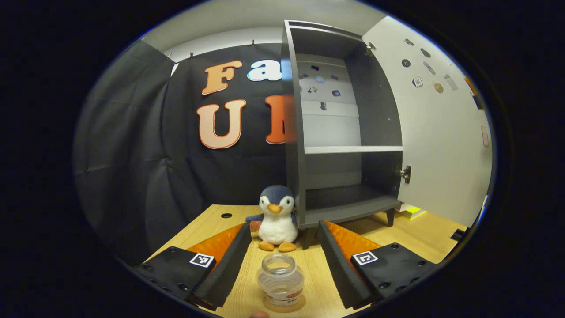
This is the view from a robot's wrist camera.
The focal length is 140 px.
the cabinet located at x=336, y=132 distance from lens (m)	0.60
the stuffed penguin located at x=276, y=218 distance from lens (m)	0.39
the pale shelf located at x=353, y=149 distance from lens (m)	0.31
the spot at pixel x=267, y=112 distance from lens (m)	0.73
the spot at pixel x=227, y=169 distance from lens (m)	0.76
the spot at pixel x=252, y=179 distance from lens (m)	0.77
